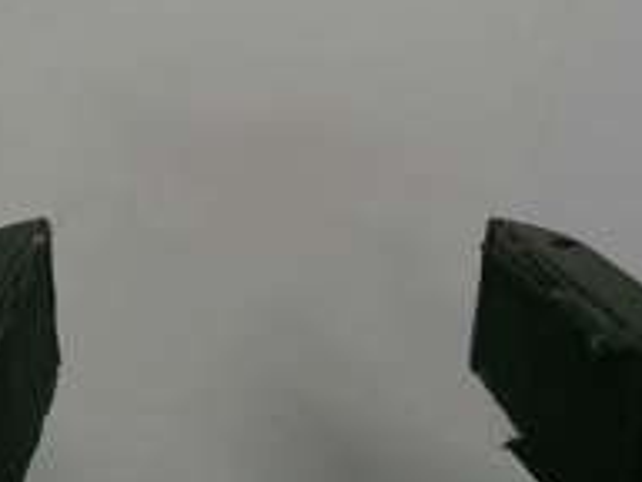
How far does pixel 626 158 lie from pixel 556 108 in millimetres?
19

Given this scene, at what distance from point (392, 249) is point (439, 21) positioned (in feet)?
0.237

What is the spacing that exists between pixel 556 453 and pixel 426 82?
0.117 m

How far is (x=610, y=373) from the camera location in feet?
0.249

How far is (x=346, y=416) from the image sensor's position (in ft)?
0.454

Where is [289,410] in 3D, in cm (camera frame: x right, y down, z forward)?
(-0.6, 3.2, 13.8)

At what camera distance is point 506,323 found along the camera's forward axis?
0.094 m

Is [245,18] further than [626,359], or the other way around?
[245,18]

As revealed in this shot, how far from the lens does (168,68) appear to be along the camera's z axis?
0.589 ft

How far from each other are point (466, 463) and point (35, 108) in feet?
0.406

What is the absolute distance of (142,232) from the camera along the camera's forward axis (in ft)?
0.505

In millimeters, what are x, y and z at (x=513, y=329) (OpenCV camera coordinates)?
(22, 11, 92)

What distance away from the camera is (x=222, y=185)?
0.163m

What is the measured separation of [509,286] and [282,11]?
12.6 centimetres

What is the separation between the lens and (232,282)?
150 millimetres

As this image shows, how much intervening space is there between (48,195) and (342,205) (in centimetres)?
6.6

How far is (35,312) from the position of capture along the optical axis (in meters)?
0.085

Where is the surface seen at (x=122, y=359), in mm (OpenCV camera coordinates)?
(-39, 23, 138)

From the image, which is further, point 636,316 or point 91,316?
point 91,316

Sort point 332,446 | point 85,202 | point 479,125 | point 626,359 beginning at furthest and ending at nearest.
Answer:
point 479,125
point 85,202
point 332,446
point 626,359

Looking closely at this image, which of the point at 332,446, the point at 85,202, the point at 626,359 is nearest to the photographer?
the point at 626,359

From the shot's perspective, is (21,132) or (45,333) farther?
(21,132)

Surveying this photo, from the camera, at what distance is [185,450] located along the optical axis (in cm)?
13.1
